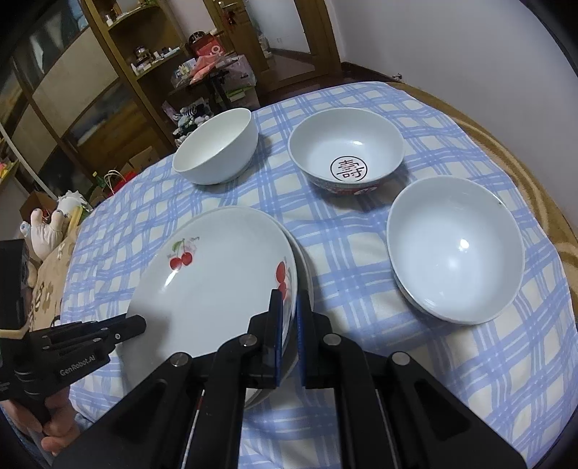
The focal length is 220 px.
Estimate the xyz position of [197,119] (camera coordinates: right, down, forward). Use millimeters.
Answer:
(-552, -732, 1138)

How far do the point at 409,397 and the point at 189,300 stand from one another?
19.3 centimetres

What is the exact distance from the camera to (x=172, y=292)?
0.651 feet

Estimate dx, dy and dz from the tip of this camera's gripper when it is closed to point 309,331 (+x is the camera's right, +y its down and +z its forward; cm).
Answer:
(0.7, 0.1, -4.4)

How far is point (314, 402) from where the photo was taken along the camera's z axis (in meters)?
0.132

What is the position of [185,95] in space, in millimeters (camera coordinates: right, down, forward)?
(-722, -1012, 1197)

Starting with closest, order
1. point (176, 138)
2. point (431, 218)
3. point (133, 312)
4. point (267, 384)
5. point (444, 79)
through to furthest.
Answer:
point (267, 384) < point (431, 218) < point (133, 312) < point (444, 79) < point (176, 138)

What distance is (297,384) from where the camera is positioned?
143 millimetres

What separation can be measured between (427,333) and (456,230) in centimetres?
8.9

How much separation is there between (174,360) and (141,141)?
5.214 feet

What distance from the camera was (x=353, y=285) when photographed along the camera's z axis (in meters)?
0.165

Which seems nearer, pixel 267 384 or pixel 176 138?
pixel 267 384

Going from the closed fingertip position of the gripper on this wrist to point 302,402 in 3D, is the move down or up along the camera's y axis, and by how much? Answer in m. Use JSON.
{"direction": "down", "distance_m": 0.086}

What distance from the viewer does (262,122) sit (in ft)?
1.190

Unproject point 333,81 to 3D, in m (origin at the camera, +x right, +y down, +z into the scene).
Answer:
(0.393, -1.367, 1.550)

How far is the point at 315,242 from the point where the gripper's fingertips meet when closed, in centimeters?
7.4

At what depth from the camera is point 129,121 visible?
1013mm

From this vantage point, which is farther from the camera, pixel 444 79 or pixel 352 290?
pixel 444 79

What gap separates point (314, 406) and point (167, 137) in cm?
152.5

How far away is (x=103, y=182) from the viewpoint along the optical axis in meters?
0.969

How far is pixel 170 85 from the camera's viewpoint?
1059 millimetres

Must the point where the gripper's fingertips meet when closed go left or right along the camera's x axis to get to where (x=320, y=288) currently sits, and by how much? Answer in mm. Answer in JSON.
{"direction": "right", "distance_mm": 25}

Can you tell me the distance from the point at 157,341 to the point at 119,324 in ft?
0.131

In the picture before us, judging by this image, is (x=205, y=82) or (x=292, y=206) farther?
(x=205, y=82)

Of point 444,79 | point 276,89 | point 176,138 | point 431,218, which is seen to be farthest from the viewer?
point 276,89

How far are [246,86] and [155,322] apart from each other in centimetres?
156.9

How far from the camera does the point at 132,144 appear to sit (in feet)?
3.721
